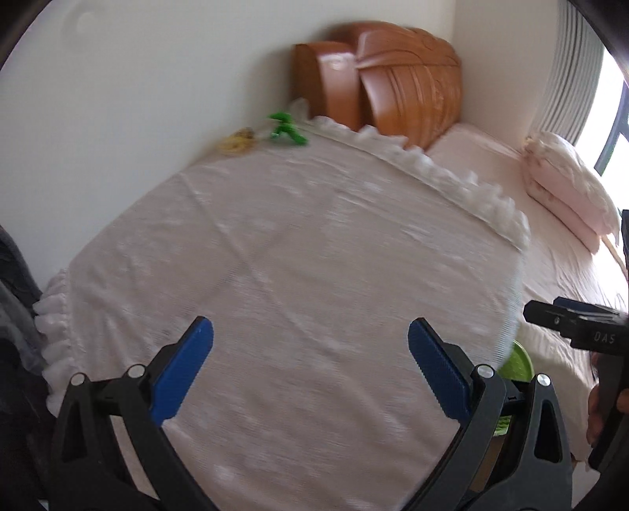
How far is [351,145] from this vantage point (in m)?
0.416

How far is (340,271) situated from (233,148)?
332 millimetres

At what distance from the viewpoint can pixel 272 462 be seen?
5.94 inches

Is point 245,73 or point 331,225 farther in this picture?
point 245,73

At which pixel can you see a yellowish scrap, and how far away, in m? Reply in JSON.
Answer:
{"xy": [236, 142], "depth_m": 0.421}

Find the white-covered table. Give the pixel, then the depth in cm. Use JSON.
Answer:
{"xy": [299, 275], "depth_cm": 26.4}

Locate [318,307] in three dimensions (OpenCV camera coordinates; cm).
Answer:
(0.8, 5.3, 24.1)

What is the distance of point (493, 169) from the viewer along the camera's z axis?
0.946 meters

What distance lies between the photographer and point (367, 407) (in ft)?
0.591

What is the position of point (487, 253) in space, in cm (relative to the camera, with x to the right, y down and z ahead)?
(24.7, -0.2, 27.2)

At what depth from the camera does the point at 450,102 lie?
0.924m

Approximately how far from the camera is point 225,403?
18.4cm

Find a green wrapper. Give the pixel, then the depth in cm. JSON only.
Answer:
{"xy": [285, 129], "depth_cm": 41.4}

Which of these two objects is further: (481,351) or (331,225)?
(331,225)

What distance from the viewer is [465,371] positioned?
66 millimetres

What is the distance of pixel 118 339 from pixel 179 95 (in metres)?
0.412

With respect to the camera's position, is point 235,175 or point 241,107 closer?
point 235,175

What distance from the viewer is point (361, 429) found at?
16.9 centimetres

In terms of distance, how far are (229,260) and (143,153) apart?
11.45 inches

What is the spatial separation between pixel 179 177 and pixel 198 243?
20.0 centimetres
